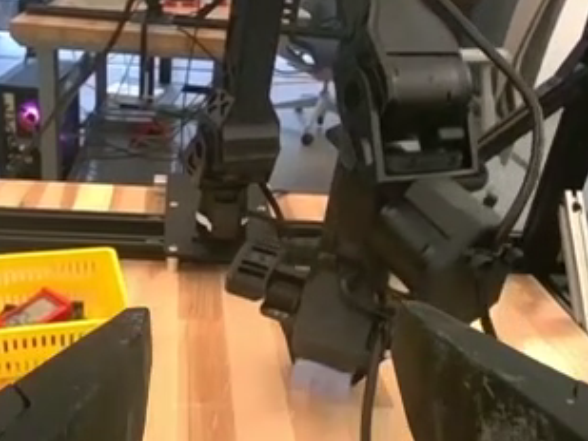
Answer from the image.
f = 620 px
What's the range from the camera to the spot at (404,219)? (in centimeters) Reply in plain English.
Estimated at 37.8cm.
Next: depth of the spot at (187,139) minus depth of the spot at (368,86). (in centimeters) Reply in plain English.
I'd say 28.3cm.
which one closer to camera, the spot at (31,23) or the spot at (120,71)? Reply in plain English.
Should be the spot at (31,23).
